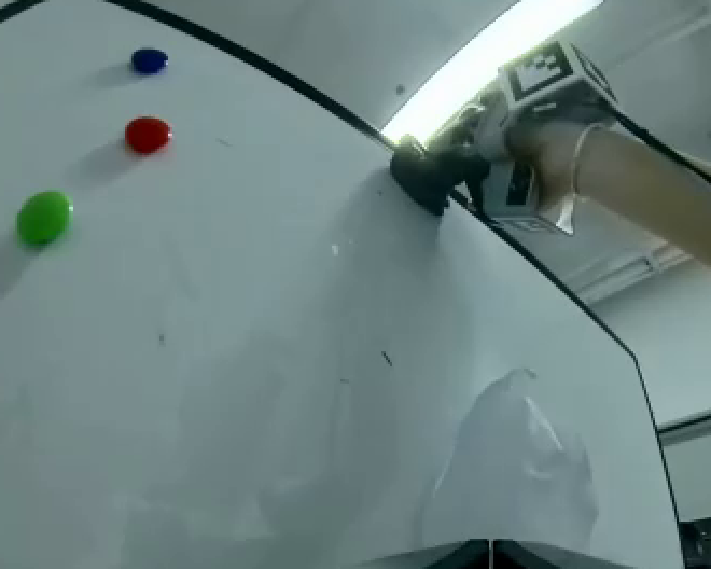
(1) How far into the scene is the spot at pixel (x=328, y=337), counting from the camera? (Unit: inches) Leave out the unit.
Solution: 7.6
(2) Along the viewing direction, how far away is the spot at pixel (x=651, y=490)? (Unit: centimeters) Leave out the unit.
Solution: 32.0
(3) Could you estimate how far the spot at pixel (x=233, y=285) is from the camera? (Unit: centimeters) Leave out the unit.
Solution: 18.3
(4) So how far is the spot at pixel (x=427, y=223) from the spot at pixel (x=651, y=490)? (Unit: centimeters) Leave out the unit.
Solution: 58.4
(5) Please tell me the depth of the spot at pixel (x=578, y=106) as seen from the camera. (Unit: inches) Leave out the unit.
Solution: 9.1
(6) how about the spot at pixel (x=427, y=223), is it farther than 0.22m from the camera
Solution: Yes.
